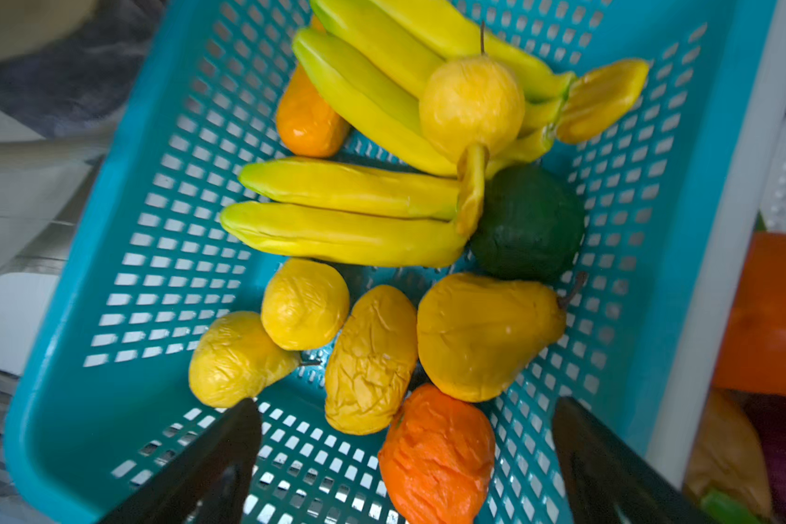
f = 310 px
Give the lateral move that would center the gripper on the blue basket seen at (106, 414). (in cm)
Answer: That's 16.6 cm to the left.
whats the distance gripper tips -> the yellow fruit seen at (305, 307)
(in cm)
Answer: About 11.1 cm straight-line.
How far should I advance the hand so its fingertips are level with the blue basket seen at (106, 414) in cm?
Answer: Close to 5.4 cm.
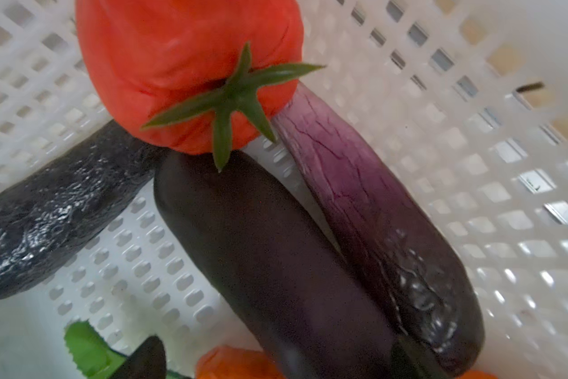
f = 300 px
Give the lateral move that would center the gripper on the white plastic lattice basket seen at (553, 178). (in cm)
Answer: That's 7.6 cm to the right.
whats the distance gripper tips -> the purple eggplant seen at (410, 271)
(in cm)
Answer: About 5.7 cm straight-line.
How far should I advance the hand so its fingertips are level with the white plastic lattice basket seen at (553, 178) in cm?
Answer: Close to 1.2 cm.
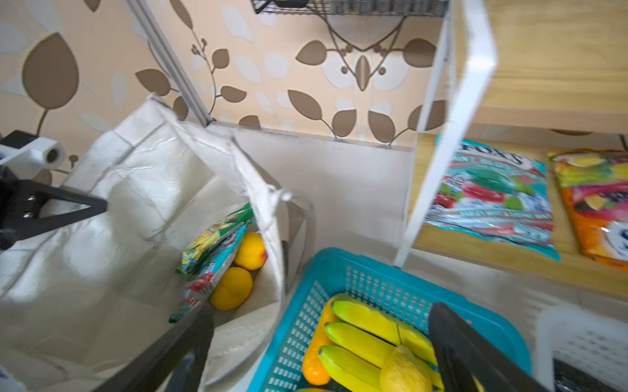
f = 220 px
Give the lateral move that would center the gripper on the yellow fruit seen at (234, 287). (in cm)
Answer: That's 14.7 cm to the left.
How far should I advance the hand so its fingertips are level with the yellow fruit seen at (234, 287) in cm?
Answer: Close to 20.7 cm.
